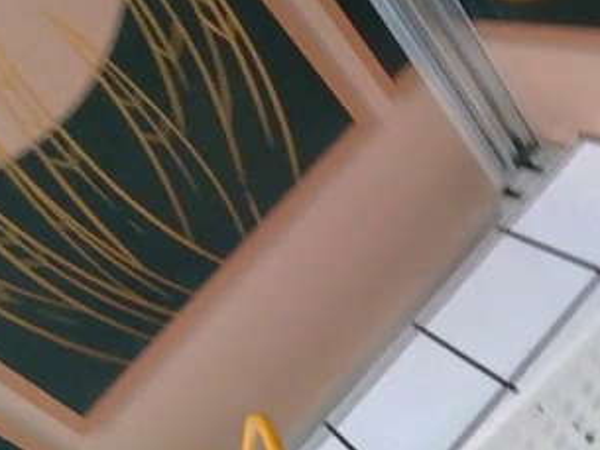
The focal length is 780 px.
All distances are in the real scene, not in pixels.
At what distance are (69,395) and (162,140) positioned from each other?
196 mm

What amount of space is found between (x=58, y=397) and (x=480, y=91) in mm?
406

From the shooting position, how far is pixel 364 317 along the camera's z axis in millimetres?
662

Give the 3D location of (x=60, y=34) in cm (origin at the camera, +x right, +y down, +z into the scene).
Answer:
(-15.1, -12.0, 49.9)

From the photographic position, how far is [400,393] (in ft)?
1.800

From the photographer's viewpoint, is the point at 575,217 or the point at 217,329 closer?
the point at 575,217

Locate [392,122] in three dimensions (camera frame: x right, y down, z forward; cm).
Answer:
(7.5, -8.2, 63.2)

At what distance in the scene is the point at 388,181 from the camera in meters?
0.645

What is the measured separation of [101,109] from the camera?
1.716 ft

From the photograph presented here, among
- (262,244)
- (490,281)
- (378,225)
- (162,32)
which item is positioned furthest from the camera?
(378,225)

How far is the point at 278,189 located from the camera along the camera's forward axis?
599 millimetres

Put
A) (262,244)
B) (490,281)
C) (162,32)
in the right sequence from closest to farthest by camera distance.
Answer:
(162,32), (490,281), (262,244)

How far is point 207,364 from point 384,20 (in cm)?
29.9

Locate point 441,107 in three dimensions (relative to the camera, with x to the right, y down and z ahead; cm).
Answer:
(11.8, -9.8, 65.0)

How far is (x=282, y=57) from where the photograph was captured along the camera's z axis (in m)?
0.574

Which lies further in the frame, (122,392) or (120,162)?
(122,392)

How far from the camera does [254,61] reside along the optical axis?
0.565 m

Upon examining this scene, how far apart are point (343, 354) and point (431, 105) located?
0.218 m

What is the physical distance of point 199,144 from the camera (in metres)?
0.562

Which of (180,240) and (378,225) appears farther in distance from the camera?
(378,225)

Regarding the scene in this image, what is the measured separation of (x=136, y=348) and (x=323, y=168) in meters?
0.199

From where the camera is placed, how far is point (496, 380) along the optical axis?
50.8cm

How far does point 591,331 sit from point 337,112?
0.937 feet
